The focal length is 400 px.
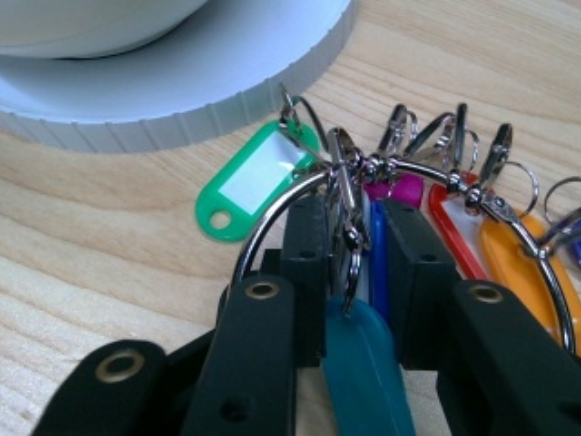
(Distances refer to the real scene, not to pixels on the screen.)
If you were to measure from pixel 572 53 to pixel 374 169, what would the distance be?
110 millimetres

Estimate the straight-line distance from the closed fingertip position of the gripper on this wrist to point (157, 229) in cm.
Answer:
5.8

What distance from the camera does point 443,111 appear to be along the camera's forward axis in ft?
0.446

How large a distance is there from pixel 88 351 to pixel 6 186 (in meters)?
0.062

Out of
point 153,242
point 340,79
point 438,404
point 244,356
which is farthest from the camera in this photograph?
point 340,79

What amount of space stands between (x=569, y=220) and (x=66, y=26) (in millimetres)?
145

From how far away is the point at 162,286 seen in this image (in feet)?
0.376

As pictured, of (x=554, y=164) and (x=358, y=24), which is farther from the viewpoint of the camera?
(x=358, y=24)

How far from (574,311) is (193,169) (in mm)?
119

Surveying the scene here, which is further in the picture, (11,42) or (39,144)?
(39,144)

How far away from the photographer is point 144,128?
0.407 feet

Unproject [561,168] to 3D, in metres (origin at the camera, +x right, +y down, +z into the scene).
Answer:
(0.091, -0.017, 0.125)

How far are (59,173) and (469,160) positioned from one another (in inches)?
5.28

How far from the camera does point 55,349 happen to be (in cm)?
10.9

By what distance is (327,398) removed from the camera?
91 millimetres

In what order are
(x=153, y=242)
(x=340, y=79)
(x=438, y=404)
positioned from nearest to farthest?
(x=438, y=404), (x=153, y=242), (x=340, y=79)

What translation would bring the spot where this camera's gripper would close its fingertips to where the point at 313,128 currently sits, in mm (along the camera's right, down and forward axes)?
(-9, -39, 24)

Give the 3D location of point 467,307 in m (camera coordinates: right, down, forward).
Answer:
(0.030, 0.015, 0.065)

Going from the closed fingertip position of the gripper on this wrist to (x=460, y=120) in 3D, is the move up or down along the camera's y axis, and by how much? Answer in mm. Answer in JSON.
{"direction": "up", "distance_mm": 41}

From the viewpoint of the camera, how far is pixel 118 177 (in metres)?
0.130

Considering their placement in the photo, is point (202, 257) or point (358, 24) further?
point (358, 24)

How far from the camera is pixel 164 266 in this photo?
117 millimetres

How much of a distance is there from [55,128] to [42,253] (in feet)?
0.126

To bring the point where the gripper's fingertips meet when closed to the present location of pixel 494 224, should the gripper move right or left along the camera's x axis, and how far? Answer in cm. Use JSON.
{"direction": "right", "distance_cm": 4.3}

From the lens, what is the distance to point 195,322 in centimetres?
11.0

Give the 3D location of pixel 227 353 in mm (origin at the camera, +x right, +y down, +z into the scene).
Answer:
(-9, 20, 58)

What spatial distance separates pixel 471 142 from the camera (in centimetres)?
13.0
